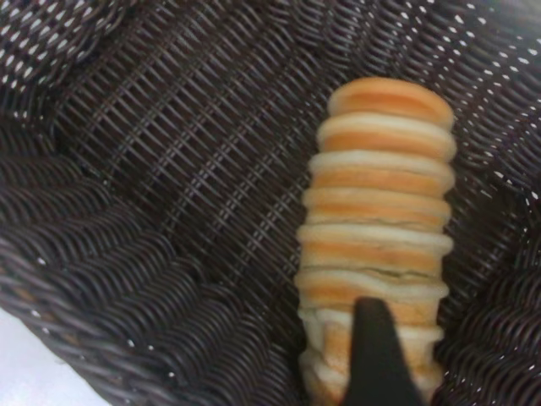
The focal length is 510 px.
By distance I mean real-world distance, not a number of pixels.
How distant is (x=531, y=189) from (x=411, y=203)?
89 millimetres

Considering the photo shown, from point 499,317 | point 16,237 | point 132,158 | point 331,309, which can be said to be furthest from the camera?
point 132,158

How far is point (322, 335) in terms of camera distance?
0.207m

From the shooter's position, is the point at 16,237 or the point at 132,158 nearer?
the point at 16,237

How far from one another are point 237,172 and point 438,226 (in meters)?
0.107

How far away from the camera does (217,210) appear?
0.878ft

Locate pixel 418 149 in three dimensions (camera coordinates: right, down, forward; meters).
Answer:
(0.063, -0.024, 0.211)

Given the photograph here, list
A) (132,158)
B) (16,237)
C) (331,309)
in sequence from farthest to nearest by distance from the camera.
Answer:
(132,158) → (331,309) → (16,237)

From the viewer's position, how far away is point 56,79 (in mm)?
274

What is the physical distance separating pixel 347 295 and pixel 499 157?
0.393ft

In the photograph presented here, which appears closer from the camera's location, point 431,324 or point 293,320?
point 431,324

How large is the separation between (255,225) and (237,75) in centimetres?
8.4

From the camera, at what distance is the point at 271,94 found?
0.279 metres

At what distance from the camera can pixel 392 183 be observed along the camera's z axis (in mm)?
209

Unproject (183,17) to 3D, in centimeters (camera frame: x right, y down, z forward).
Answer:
(-4.6, -10.6, 29.0)

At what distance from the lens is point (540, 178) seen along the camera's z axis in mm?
253

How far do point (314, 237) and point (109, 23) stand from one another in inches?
6.63

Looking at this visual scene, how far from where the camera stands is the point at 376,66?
274mm

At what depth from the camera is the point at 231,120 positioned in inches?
10.90

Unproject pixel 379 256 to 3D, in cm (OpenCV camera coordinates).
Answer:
(4.5, 2.0, 20.4)

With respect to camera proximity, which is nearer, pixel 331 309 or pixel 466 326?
pixel 331 309

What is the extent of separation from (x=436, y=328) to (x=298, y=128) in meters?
0.123

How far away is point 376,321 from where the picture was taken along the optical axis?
10.9 centimetres
